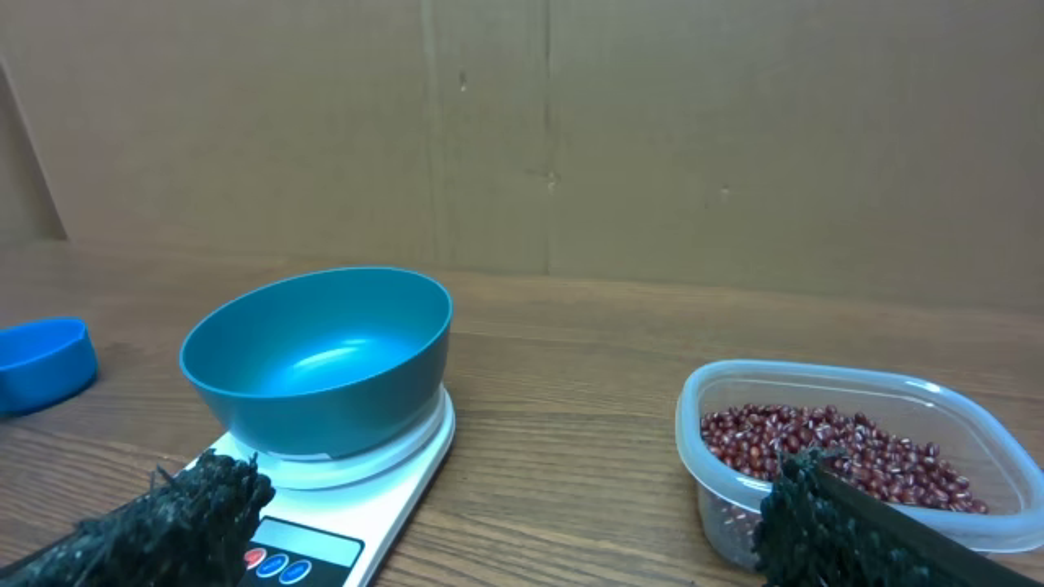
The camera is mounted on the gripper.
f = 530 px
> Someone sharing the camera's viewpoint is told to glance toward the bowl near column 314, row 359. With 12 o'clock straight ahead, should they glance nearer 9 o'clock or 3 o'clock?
9 o'clock
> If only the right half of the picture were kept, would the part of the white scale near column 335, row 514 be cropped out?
Yes
